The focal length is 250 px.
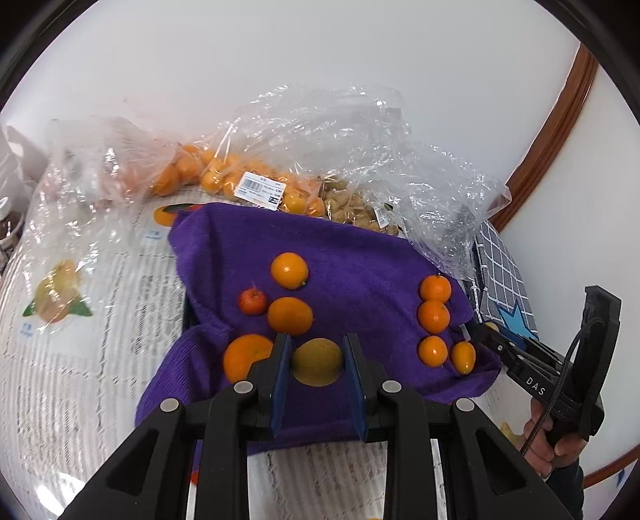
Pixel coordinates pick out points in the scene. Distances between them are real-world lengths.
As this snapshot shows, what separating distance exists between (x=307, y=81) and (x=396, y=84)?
150 mm

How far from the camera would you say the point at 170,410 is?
0.202 feet

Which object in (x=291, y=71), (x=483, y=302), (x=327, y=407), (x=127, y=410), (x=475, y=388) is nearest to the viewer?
(x=127, y=410)

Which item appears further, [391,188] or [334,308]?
[391,188]

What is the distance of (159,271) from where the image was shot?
0.632 ft

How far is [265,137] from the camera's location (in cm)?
28.1

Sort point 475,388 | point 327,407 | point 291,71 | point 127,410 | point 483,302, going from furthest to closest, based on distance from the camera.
point 483,302, point 291,71, point 475,388, point 327,407, point 127,410

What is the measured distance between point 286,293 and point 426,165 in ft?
0.878

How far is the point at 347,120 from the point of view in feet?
1.001

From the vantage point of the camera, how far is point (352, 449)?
162mm

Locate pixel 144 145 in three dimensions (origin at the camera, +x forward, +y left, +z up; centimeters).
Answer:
(19.9, 19.7, 15.1)

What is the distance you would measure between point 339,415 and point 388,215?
0.259 m

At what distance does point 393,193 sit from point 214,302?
27.5 centimetres

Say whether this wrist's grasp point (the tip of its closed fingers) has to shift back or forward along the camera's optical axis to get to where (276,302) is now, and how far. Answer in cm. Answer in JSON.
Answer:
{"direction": "forward", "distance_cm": 5.9}

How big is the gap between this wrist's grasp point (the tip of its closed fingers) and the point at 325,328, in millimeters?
91

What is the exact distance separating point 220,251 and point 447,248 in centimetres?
32.0

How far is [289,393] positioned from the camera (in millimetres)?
171

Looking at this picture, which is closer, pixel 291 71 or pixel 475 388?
pixel 475 388

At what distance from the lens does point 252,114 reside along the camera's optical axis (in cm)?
26.0

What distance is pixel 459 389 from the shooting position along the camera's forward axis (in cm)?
19.1

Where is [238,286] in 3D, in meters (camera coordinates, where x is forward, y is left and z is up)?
(0.213, 0.070, -0.008)

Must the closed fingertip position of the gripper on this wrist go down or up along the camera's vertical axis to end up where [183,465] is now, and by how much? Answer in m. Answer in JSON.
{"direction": "down", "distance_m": 0.022}

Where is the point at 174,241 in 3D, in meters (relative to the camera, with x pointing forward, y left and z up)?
(0.199, 0.132, 0.034)

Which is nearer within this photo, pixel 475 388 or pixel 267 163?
pixel 475 388

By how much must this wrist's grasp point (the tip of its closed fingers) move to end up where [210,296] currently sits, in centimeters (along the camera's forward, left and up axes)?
(4.7, 8.2, 2.0)

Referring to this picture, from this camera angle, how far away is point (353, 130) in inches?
12.41

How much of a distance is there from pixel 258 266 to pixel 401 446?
0.683 ft
